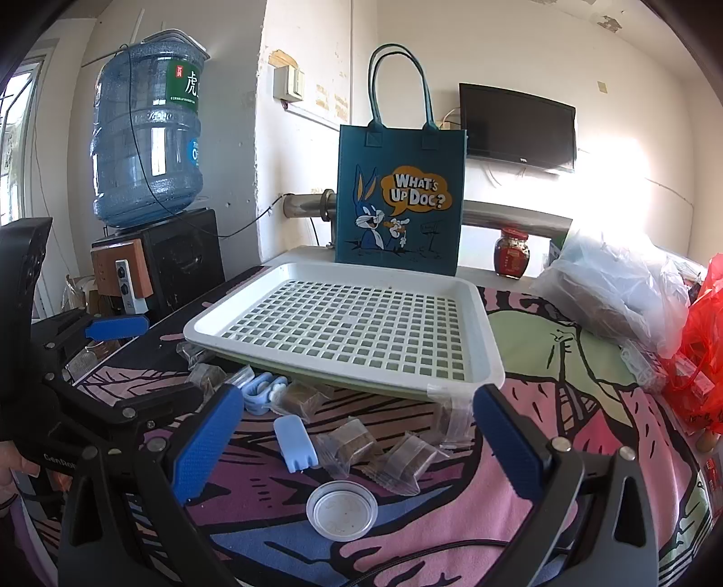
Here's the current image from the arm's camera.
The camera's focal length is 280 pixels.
* **distance from the pale blue clip at (293, 442) to the white slotted tray at (486, 361):** 170 millimetres
* **distance from the shallow plastic lid at (340, 508) to the surface at (504, 522):** 106 millimetres
* **distance from the patterned cloth at (482, 504) to the surface at (479, 495):** 8 millimetres
* **distance from the surface at (229, 193) to the surface at (453, 437):** 638 millimetres
